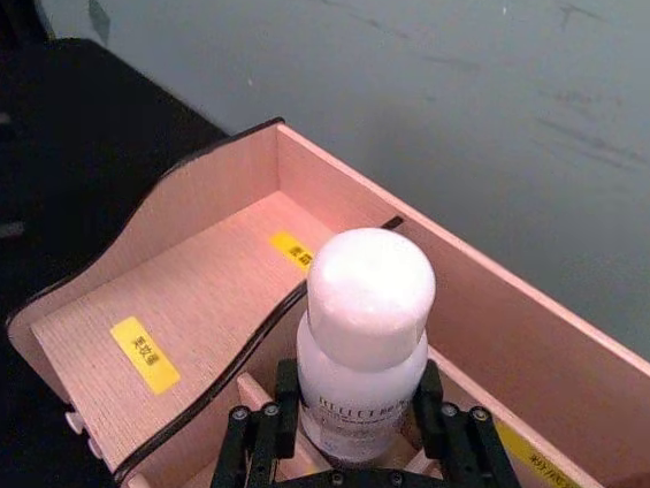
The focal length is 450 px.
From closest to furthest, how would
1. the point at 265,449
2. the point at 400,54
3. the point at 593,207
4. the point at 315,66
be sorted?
the point at 265,449
the point at 593,207
the point at 400,54
the point at 315,66

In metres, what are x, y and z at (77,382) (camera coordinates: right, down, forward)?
(-0.120, 0.067, 0.223)

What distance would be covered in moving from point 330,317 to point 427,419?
5.3cm

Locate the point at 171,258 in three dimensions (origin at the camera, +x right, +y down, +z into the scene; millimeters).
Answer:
(-93, 9, 279)

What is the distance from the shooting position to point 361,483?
104mm

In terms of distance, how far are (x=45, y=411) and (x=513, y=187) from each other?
1.100 ft

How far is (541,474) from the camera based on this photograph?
0.17 meters

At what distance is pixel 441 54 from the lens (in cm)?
28.1

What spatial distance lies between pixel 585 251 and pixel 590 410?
11.1 centimetres

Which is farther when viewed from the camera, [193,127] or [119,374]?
[193,127]

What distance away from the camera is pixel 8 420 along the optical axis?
11.37 inches

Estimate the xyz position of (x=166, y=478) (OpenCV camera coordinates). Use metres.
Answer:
(-0.073, 0.107, 0.210)

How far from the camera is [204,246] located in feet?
0.94

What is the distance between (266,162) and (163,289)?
104mm

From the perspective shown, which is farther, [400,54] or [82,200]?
[82,200]

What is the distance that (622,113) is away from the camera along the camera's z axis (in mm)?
224

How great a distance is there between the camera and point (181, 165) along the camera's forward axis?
0.843ft

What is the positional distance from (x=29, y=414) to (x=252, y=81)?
33.2 centimetres

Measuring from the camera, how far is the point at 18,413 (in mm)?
292

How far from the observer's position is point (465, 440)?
0.431ft

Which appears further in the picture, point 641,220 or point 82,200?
point 82,200

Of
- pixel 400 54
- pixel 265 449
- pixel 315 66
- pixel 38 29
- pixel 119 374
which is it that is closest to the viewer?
pixel 265 449
